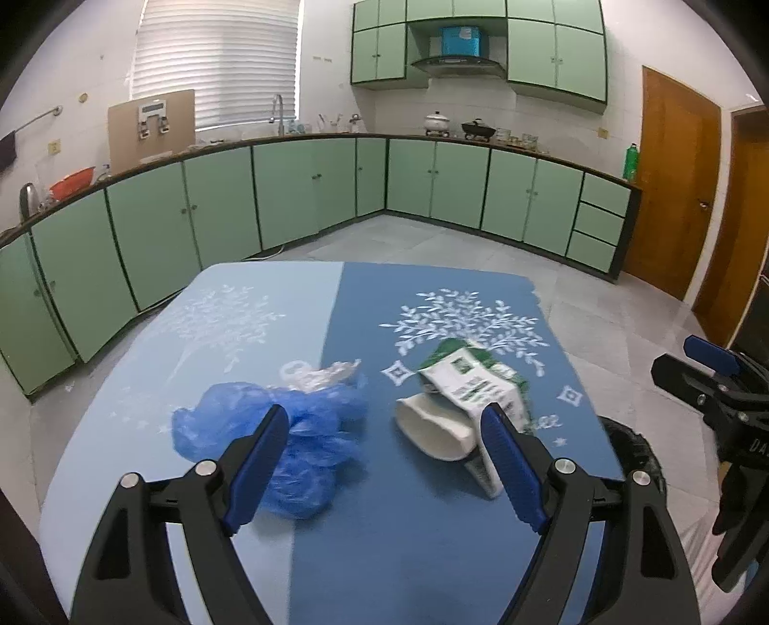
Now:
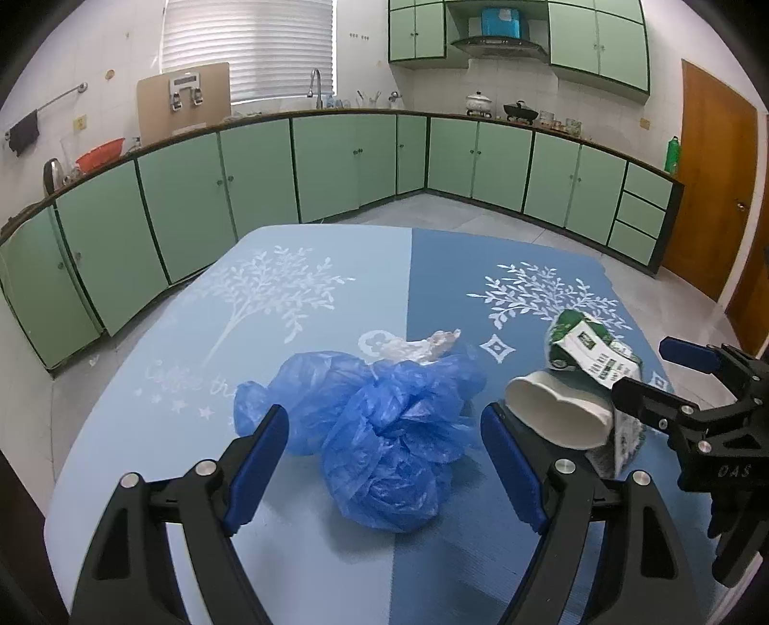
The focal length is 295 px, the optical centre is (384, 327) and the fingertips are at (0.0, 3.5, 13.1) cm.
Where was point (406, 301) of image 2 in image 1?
[324, 334]
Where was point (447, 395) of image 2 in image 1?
[324, 417]
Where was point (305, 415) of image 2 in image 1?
[229, 430]
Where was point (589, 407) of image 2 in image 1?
[450, 425]
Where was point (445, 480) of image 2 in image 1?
[327, 479]
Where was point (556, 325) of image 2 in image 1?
[432, 354]
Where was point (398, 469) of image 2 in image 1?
[287, 469]
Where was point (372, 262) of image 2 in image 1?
[301, 299]
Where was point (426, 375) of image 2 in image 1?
[306, 401]
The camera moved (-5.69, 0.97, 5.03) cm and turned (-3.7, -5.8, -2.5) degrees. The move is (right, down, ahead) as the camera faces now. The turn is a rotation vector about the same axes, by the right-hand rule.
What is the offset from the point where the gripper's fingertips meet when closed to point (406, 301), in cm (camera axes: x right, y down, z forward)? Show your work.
Match in image 1: (324, 334)
Lens distortion: small
Corrected for the turn = (324, 334) rotated by (3.7, 5.8, 2.5) degrees = (355, 313)
Parallax in x = 355 - 406 = -51 px
Pixels from centre = 355 - 384 = -29 px
Depth = (focal length * move right - pixels from centre * move ahead) / parallax = (295 * (-5.69) - (-29) * 5.03) / (-51) = (-1678.55 - (-145.87)) / (-51) = -1532.68 / (-51) = 30.1 cm
Right of the camera = (x - centre x) * depth / focal length = (406 - 384) * 30.1 / 295 = 2.2 cm
Down from the camera = (y - centre y) * depth / focal length = (301 - 327) * 30.1 / 295 = -2.7 cm
From the fingertips = (right, down, depth) - fingertips = (2.2, -2.7, 30.1) - (0.0, 3.5, 13.1) = (2.2, -6.2, 17.0) cm
If I closed now, would that point be between the fingertips? no
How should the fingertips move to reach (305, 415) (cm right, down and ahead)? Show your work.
Match in image 1: (229, 430)
Lens distortion: too large to triangulate
Depth: about 11.8 cm
Right of the camera: about -3.4 cm
Down from the camera: about 3.7 cm
From the fingertips = (right, down, depth) - fingertips = (-3.4, 3.7, 11.8) - (0.0, 3.5, 13.1) = (-3.4, 0.2, -1.3) cm
If I closed now, would that point be between the fingertips? maybe
